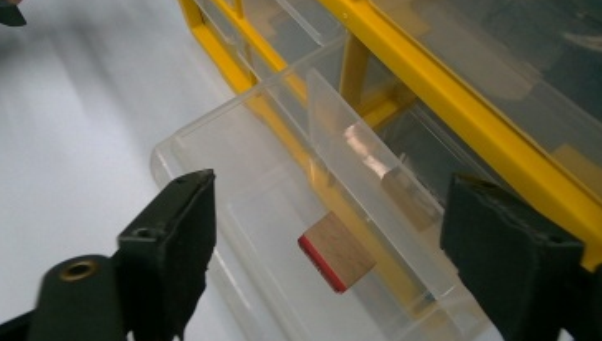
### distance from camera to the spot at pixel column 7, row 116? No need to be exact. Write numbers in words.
thirty-eight centimetres

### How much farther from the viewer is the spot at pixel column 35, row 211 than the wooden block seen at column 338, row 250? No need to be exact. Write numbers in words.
fifteen centimetres

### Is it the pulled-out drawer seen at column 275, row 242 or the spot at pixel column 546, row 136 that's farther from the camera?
the pulled-out drawer seen at column 275, row 242

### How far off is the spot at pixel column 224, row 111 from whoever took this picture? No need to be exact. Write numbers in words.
fifteen centimetres

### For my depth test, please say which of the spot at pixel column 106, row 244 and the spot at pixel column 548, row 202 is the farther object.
the spot at pixel column 106, row 244

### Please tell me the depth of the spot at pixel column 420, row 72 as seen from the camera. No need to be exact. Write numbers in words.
thirteen centimetres

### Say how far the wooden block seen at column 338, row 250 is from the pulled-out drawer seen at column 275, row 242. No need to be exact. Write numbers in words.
fifteen centimetres

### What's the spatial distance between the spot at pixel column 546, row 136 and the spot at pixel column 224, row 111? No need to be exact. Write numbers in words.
eleven centimetres

